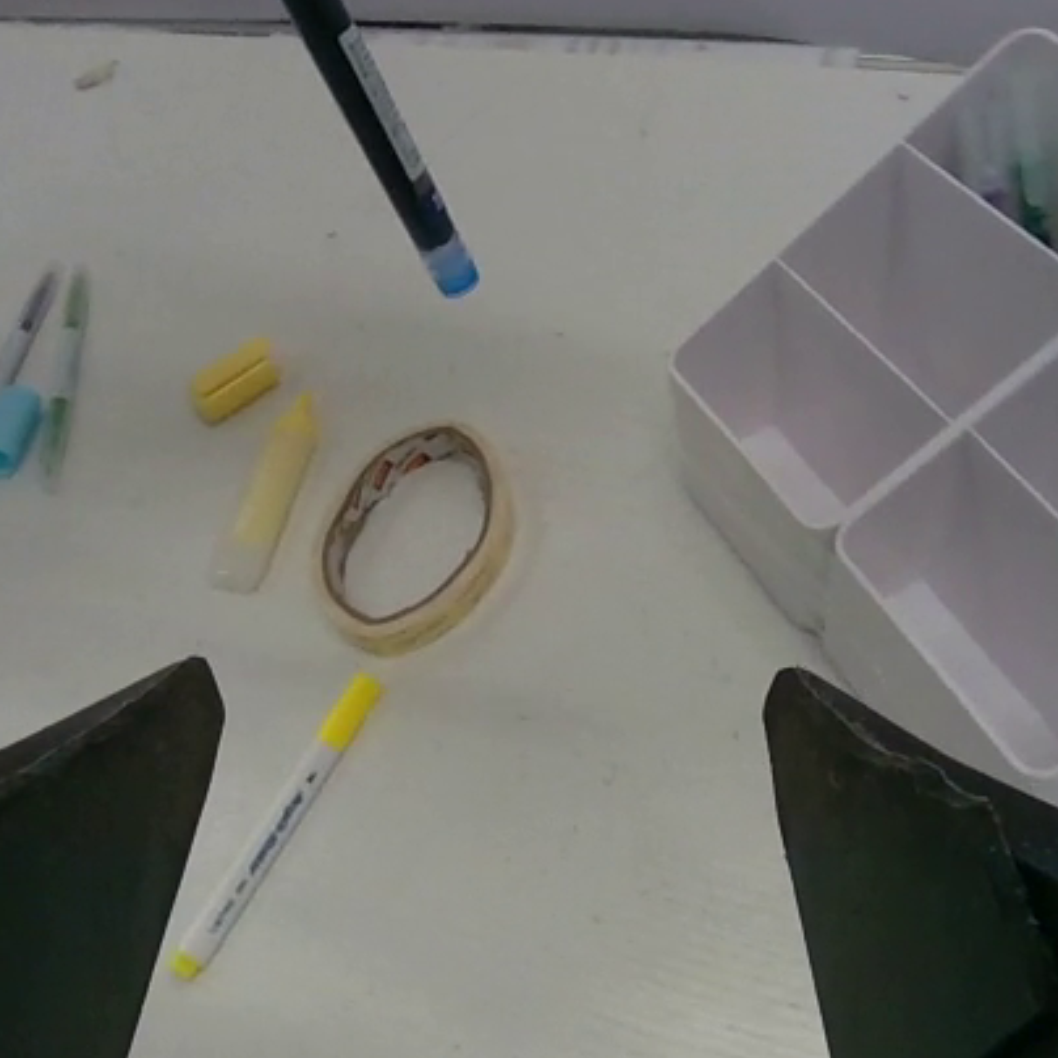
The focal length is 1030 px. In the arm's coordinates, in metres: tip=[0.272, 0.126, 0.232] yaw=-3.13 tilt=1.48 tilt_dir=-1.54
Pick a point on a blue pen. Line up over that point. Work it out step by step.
Blue pen: pixel (417, 184)
Going straight down, the gripper lands at: (635, 1004)
Error right in the picture ≈ -0.015 m
Error up in the picture ≈ 0.105 m
Picture right, in the arm's axes = (cos(yaw), sin(yaw)) = (cos(-3.13), sin(-3.13)) = (-1.000, -0.012)
Picture up, in the arm's axes = (-sin(yaw), cos(yaw)) = (0.012, -1.000)
Move = error right * picture right + error up * picture up = -0.015 * (-1.000, -0.012) + 0.105 * (0.012, -1.000) = (0.016, -0.105) m
Goal = tip + move = (0.272, 0.126) + (0.016, -0.105) = (0.288, 0.021) m
Distance to move = sqrt(0.016^2 + (-0.105)^2) = 0.106 m
Lined up before moving (within 0.02 m)? 0.106 >= 0.02, so no
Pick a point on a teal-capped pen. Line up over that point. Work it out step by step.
Teal-capped pen: pixel (56, 425)
Going straight down, the gripper lands at: (635, 1004)
Error right in the picture ≈ -0.268 m
Error up in the picture ≈ 0.269 m
Picture right, in the arm's axes = (cos(yaw), sin(yaw)) = (cos(-3.13), sin(-3.13)) = (-1.000, -0.012)
Picture up, in the arm's axes = (-sin(yaw), cos(yaw)) = (0.012, -1.000)
Move = error right * picture right + error up * picture up = -0.268 * (-1.000, -0.012) + 0.269 * (0.012, -1.000) = (0.271, -0.266) m
Goal = tip + move = (0.272, 0.126) + (0.271, -0.266) = (0.543, -0.140) m
Distance to move = sqrt(0.271^2 + (-0.266)^2) = 0.380 m
Lined up before moving (within 0.02 m)? 0.380 >= 0.02, so no
